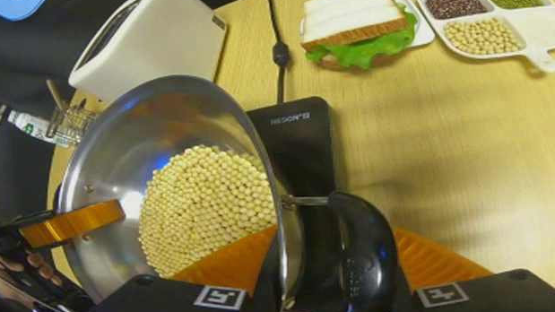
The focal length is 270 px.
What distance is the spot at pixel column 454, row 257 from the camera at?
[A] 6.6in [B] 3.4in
[B]

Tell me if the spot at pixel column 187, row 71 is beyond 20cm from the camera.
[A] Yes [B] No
[A]

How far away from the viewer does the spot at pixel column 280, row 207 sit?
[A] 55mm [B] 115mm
[B]

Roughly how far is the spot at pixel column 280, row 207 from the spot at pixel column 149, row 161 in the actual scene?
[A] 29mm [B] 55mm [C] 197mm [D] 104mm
[C]

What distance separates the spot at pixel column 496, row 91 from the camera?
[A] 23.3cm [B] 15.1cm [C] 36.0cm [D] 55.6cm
[B]

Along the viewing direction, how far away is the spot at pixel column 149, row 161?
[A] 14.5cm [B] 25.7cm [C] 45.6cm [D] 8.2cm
[B]

